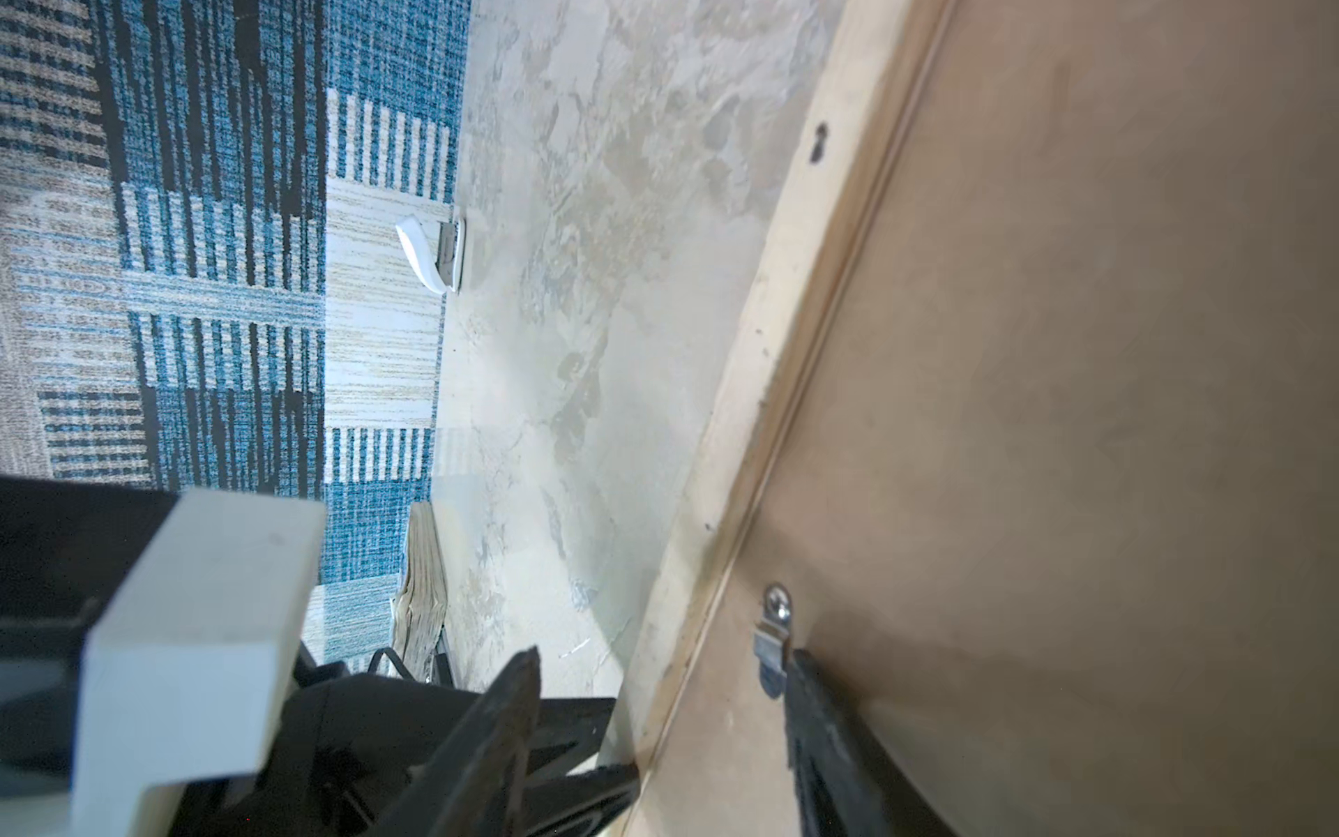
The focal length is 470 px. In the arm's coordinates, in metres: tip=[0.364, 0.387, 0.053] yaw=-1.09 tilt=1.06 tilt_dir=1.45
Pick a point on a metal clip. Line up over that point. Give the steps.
Metal clip: at (773, 632)
Where the gripper would land: (762, 645)
Error right in the image ≈ 0.003 m
Error up in the image ≈ 0.003 m
Image right, in the arm's axes = (cos(yaw), sin(yaw)) = (cos(-1.09), sin(-1.09)) = (0.462, -0.887)
Image up, in the arm's axes = (-sin(yaw), cos(yaw)) = (0.887, 0.462)
Move = error right × image right + error up × image up = 0.003 × (0.462, -0.887) + 0.003 × (0.887, 0.462) = (0.004, -0.001) m
Target = tip + move = (0.364, 0.387) + (0.004, -0.001) = (0.368, 0.386) m
Length of the move = √(0.004² + (-0.001)²) = 0.004 m
Lined up already (within 0.02 m)? 0.004 < 0.02, so yes
